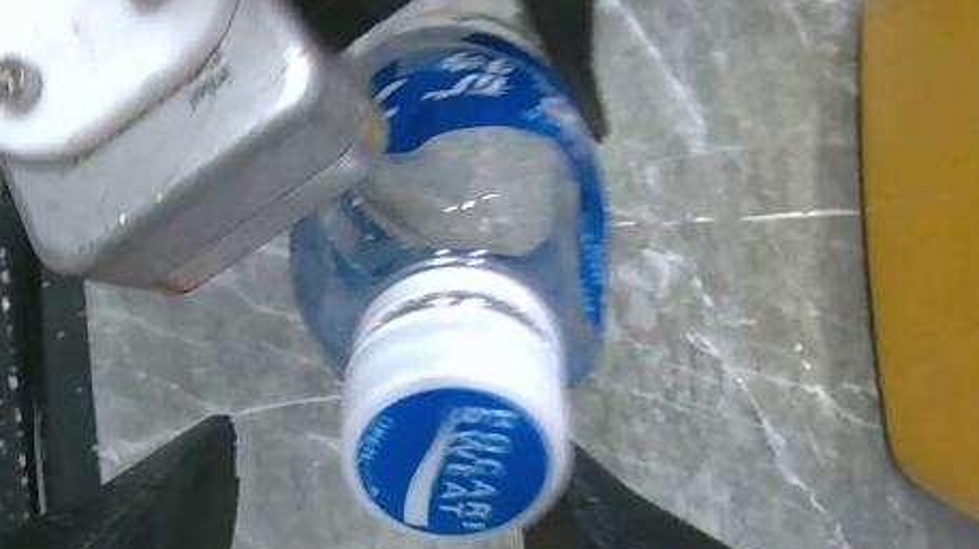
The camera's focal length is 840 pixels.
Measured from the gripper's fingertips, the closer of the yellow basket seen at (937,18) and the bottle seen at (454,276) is the bottle.
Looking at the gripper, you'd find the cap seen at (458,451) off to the right in this shot.
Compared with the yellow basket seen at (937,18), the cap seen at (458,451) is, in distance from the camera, closer.
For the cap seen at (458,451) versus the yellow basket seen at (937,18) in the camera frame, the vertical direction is down.
